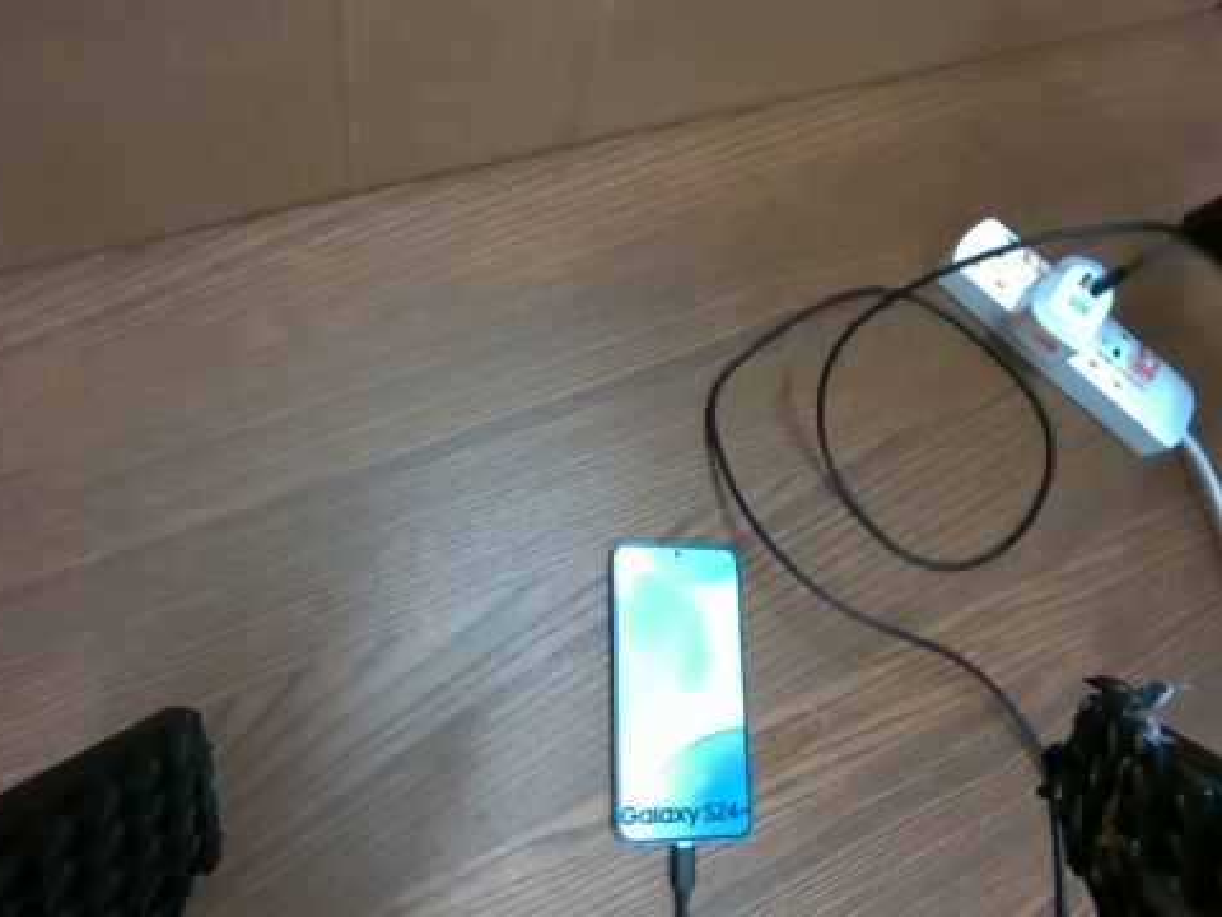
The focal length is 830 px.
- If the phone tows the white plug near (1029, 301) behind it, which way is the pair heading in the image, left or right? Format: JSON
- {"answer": "left"}
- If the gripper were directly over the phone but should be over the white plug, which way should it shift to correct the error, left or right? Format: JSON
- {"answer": "right"}
